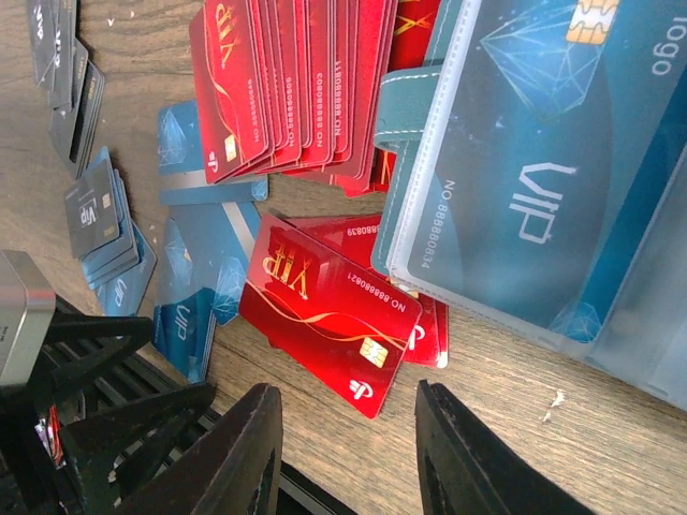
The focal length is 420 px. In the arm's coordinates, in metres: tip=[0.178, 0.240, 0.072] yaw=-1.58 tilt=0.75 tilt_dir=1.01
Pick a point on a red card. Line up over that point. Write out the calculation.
Red card: at (349, 335)
Going straight down, the gripper lands at: (457, 348)
Error right in the image ~ -0.044 m
Error up in the image ~ -0.002 m
Image right, in the arm's axes = (cos(yaw), sin(yaw)) = (cos(-1.58), sin(-1.58)) = (-0.009, -1.000)
Image up, in the arm's axes = (-sin(yaw), cos(yaw)) = (1.000, -0.009)
Move = error right * image right + error up * image up = -0.044 * (-0.009, -1.000) + (-0.002) * (1.000, -0.009) = (-0.002, 0.044) m
Goal = tip + move = (0.178, 0.240) + (-0.002, 0.044) = (0.176, 0.284) m
Length of the move = sqrt((-0.002)**2 + 0.044**2) = 0.044 m
Lined up before the move (within 0.02 m)? 0.044 >= 0.02, so no
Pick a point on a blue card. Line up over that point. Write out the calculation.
Blue card: at (185, 187)
Going straight down, the gripper lands at: (457, 348)
Error right in the image ~ -0.152 m
Error up in the image ~ 0.062 m
Image right, in the arm's axes = (cos(yaw), sin(yaw)) = (cos(-1.58), sin(-1.58)) = (-0.009, -1.000)
Image up, in the arm's axes = (-sin(yaw), cos(yaw)) = (1.000, -0.009)
Move = error right * image right + error up * image up = -0.152 * (-0.009, -1.000) + 0.062 * (1.000, -0.009) = (0.063, 0.151) m
Goal = tip + move = (0.178, 0.240) + (0.063, 0.151) = (0.241, 0.391) m
Length of the move = sqrt(0.063**2 + 0.151**2) = 0.164 m
Lined up before the move (within 0.02 m)? 0.164 >= 0.02, so no
